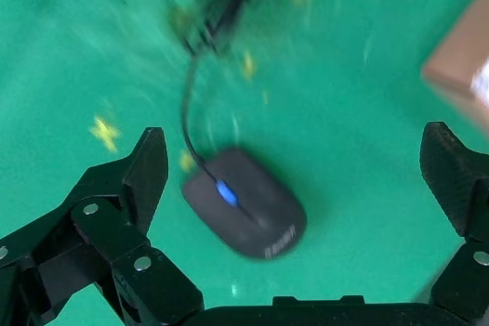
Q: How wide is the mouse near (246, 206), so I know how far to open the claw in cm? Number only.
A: 6.2
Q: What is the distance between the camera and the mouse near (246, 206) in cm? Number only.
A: 30.1
